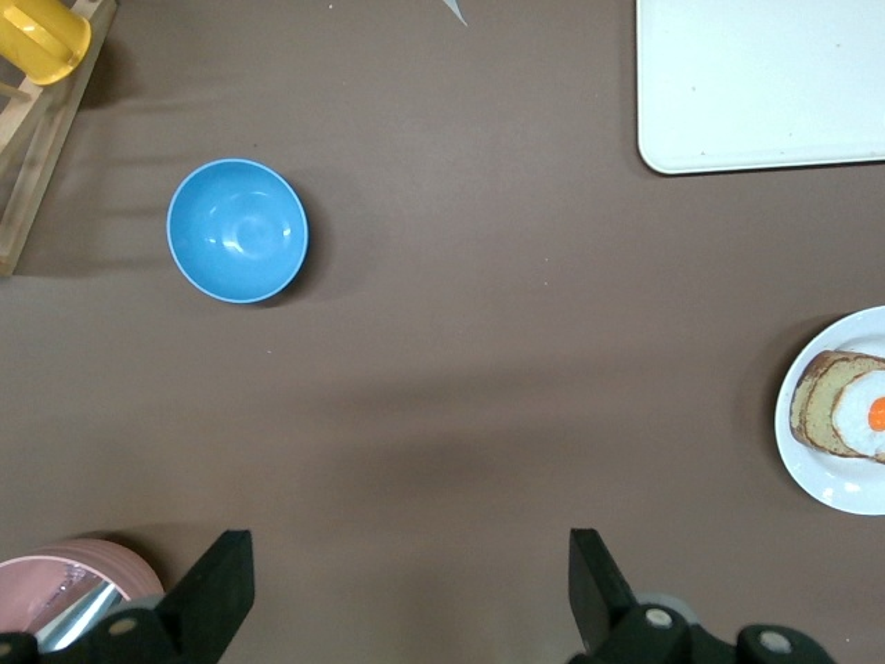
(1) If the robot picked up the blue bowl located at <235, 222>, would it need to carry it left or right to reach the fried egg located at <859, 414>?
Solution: Right
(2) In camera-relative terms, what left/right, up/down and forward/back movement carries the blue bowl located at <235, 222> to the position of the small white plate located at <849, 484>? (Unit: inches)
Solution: Right by 25.4 inches / down by 10.8 inches / forward by 0.8 inches
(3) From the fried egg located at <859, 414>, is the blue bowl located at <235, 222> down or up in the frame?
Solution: Up
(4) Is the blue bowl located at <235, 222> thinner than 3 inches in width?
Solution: No
